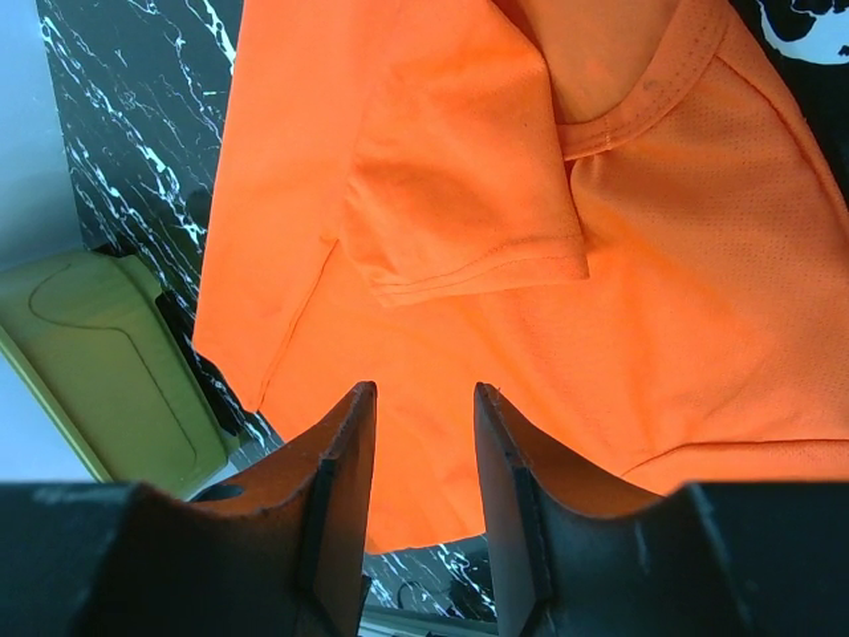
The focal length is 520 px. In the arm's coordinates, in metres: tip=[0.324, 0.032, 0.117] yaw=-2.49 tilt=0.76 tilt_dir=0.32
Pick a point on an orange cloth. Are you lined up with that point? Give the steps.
Orange cloth: pixel (646, 288)
Where the gripper would land if lowered straight down: (574, 273)
Error right in the image ≈ 0.023 m
Error up in the image ≈ -0.003 m
Image right, in the arm's axes = (cos(yaw), sin(yaw)) = (cos(-2.49), sin(-2.49)) = (-0.795, -0.606)
Image up, in the arm's axes = (-sin(yaw), cos(yaw)) = (0.606, -0.795)
Move = error right × image right + error up × image up = 0.023 × (-0.795, -0.606) + (-0.003) × (0.606, -0.795) = (-0.020, -0.012) m
New position = tip + move = (0.324, 0.032) + (-0.020, -0.012) = (0.304, 0.020) m
Distance to move = √((-0.020)² + (-0.012)²) = 0.023 m
Lined up (within 0.02 m)? 0.023 ≥ 0.02, so no
